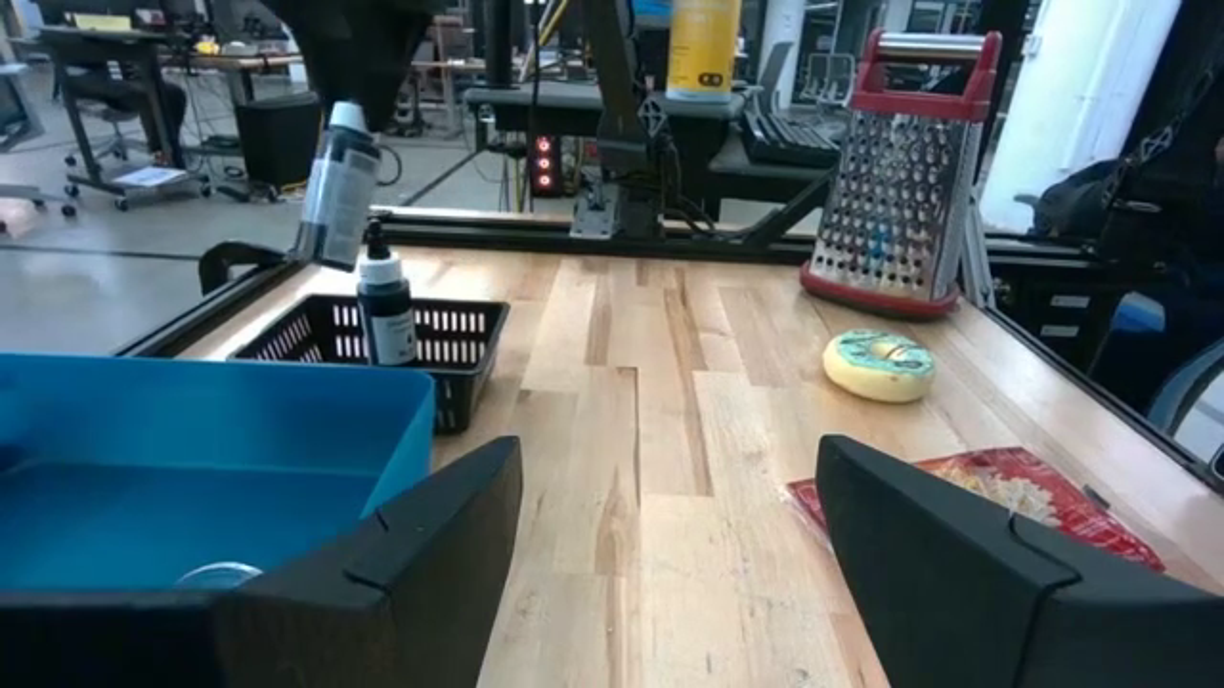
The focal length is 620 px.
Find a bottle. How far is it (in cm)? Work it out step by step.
Position in the image: (385, 295)
Edge pixels: (359, 298), (408, 290)
Apparent size = √((408 - 359)² + (298 - 290)²) = 50 px
Actual size ≈ 3.2 cm
Depth = focal length · actual size / apparent size = 620 · 3.2 / 50 = 39.7 cm
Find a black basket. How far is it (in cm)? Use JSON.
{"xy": [316, 335], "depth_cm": 46.0}
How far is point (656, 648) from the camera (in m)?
0.267
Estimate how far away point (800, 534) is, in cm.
33.5
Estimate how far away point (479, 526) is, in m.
0.082
